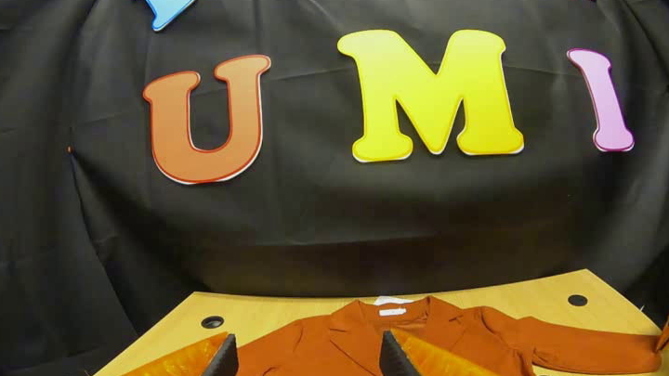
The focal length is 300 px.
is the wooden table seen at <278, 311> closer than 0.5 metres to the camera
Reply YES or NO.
NO

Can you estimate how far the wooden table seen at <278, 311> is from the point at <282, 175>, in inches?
I get 13.5 inches.

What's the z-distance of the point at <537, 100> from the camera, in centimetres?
It's roughly 48.2 centimetres from the lens.

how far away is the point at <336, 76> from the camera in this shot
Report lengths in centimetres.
53.0 centimetres.

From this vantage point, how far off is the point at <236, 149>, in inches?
It's about 22.0 inches away.

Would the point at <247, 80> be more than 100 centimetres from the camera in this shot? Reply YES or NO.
NO

